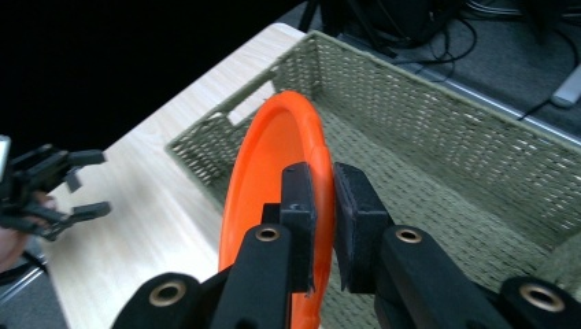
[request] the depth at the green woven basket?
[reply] 36.0 cm or so.
